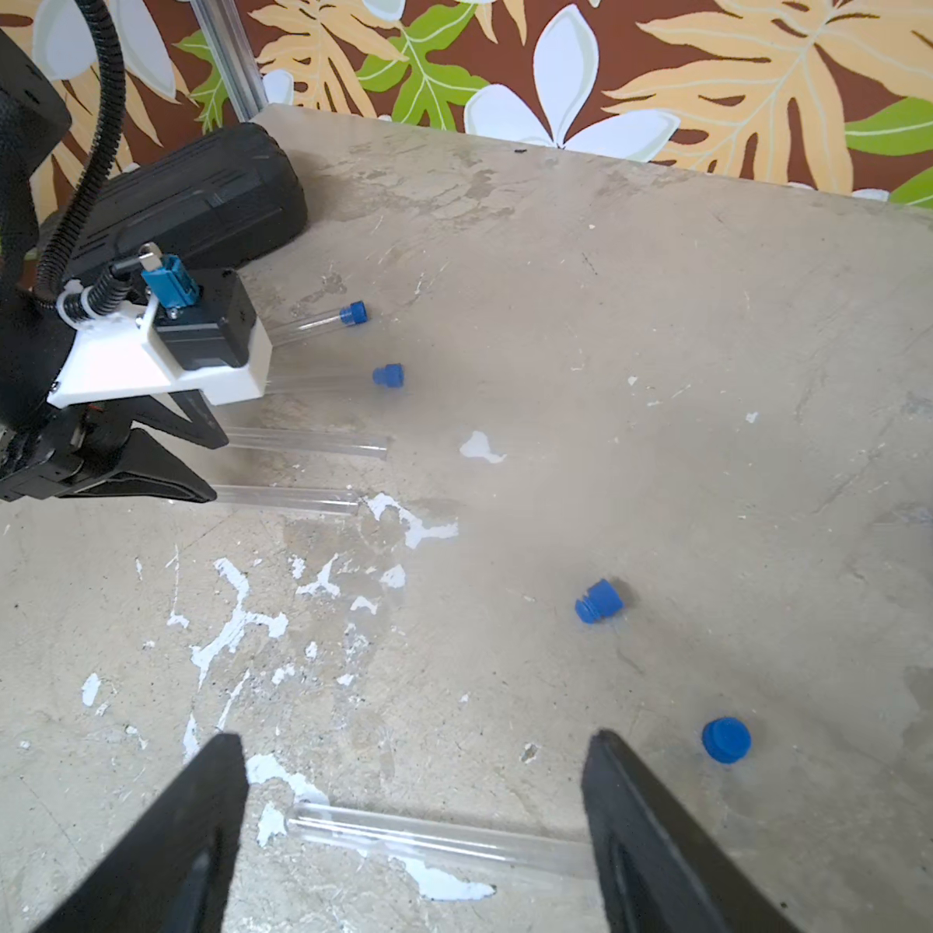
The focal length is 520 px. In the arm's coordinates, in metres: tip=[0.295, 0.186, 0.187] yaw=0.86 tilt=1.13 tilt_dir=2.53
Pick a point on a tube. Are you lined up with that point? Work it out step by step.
Tube: at (406, 837)
Spot straight below the gripper: (492, 842)
Offset right in the image: about -0.040 m
Offset up in the image: about 0.002 m
Image right, in the arm's axes = (cos(yaw), sin(yaw)) = (cos(0.86), sin(0.86)) = (0.652, 0.758)
Image up, in the arm's axes = (-sin(yaw), cos(yaw)) = (-0.758, 0.652)
Move = offset right * image right + offset up * image up = -0.040 * (0.652, 0.758) + 0.002 * (-0.758, 0.652) = (-0.028, -0.029) m
Target = tip + move = (0.295, 0.186) + (-0.028, -0.029) = (0.267, 0.157) m
Length of the move = sqrt((-0.028)^2 + (-0.029)^2) = 0.040 m
Lined up (within 0.02 m)? 0.040 >= 0.02, so no
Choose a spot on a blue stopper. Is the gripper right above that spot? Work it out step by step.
Blue stopper: at (727, 736)
Spot straight below the gripper: (492, 842)
Offset right in the image: about 0.102 m
Offset up in the image: about 0.033 m
Image right, in the arm's axes = (cos(yaw), sin(yaw)) = (cos(0.86), sin(0.86)) = (0.652, 0.758)
Image up, in the arm's axes = (-sin(yaw), cos(yaw)) = (-0.758, 0.652)
Move = offset right * image right + offset up * image up = 0.102 * (0.652, 0.758) + 0.033 * (-0.758, 0.652) = (0.041, 0.099) m
Target = tip + move = (0.295, 0.186) + (0.041, 0.099) = (0.336, 0.285) m
Length of the move = sqrt(0.041^2 + 0.099^2) = 0.107 m
Lined up (within 0.02 m)? 0.107 >= 0.02, so no
